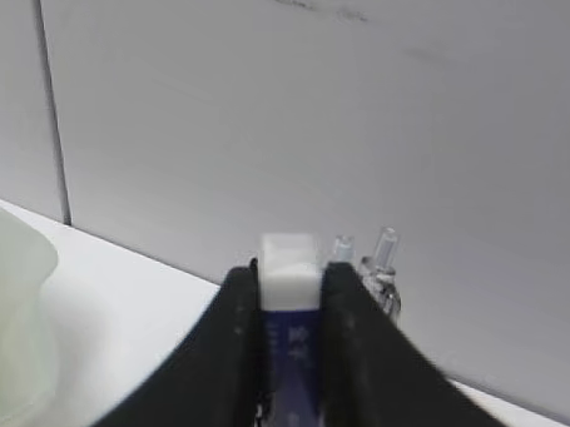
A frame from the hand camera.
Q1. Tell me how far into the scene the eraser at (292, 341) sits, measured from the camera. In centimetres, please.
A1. Maybe 11.3 centimetres.

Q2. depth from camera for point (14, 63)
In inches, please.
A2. 13.1 inches or so.

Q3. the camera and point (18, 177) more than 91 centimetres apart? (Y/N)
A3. N

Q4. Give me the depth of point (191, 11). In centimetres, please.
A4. Close to 26.9 centimetres.

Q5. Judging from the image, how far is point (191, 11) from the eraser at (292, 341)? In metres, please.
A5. Somewhere around 0.197 metres.

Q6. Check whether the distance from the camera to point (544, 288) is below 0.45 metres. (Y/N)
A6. Y

